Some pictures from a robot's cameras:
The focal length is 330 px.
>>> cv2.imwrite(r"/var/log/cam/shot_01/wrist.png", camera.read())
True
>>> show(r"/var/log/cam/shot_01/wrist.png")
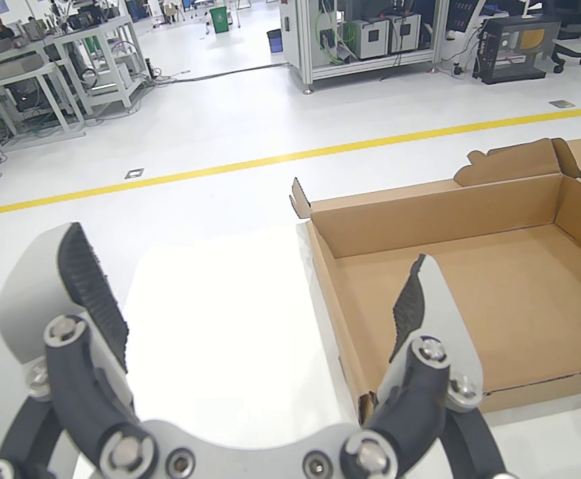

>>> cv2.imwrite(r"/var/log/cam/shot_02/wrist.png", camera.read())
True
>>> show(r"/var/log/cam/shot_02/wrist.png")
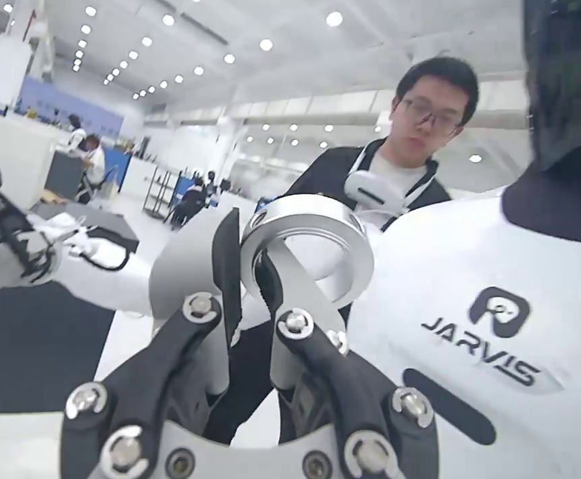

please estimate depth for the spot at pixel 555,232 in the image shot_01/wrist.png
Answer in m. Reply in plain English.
It's roughly 0.43 m from the lens.

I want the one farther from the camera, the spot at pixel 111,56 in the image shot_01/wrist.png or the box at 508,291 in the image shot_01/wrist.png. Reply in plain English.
The spot at pixel 111,56 in the image shot_01/wrist.png is further away.

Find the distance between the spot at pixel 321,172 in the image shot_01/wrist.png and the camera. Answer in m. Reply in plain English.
It's 1.92 m away.

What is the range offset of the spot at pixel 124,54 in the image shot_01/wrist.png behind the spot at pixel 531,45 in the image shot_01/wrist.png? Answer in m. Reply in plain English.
0.73 m more distance.

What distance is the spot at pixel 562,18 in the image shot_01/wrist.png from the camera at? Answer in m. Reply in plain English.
Close to 2.76 m.

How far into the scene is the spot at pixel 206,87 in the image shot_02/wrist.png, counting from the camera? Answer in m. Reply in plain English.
Close to 7.14 m.

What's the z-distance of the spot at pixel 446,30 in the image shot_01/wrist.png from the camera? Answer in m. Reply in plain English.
Somewhere near 2.95 m.

